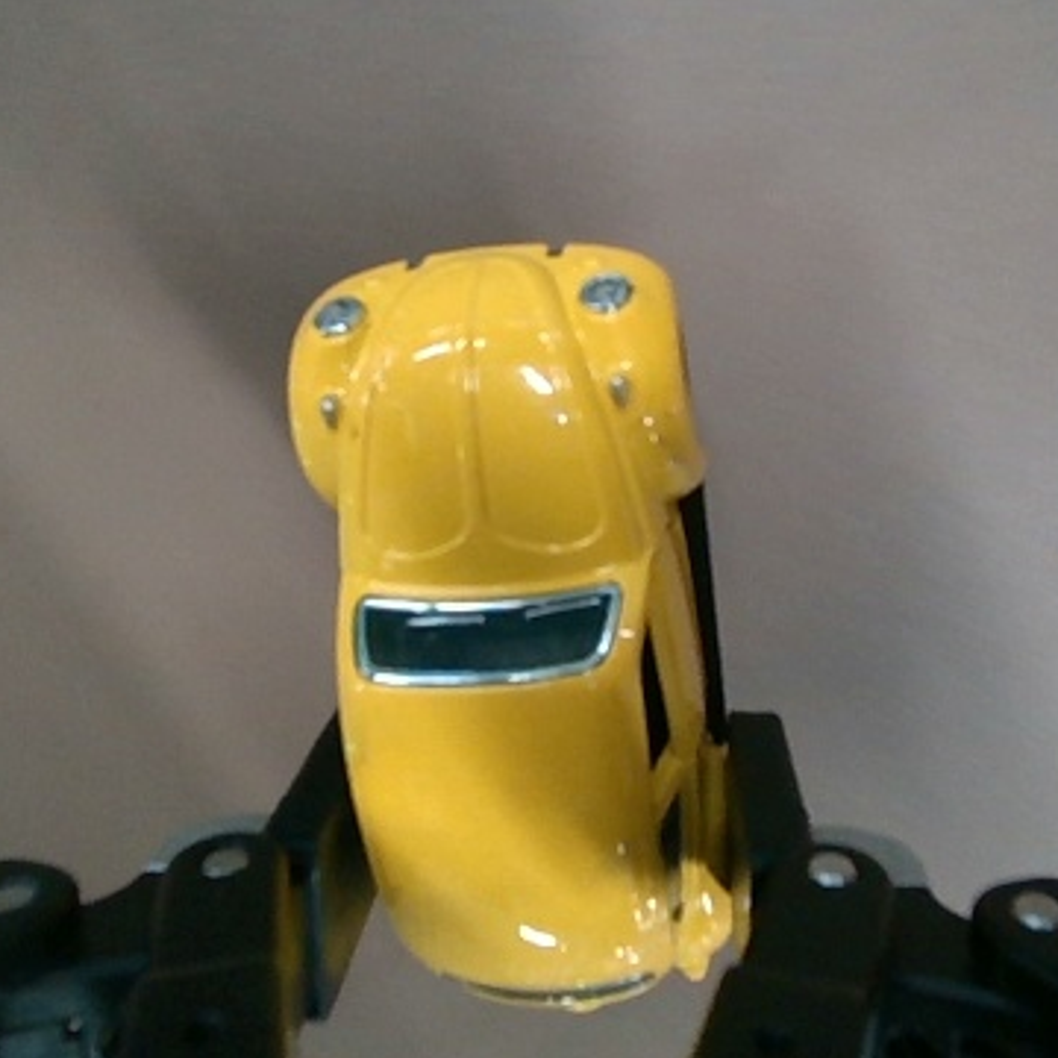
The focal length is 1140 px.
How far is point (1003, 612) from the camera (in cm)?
22.0
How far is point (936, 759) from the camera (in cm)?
23.0
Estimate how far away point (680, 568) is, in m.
0.137
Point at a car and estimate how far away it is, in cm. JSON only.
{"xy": [504, 606], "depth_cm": 12.3}
